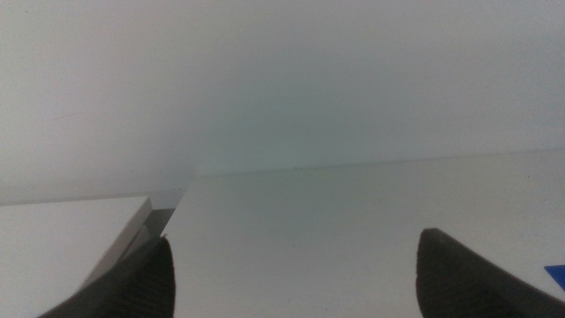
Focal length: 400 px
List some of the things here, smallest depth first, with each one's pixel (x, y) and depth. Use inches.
- white cabinet: [333, 242], 18.2 in
- white cabinet: [48, 252], 19.8 in

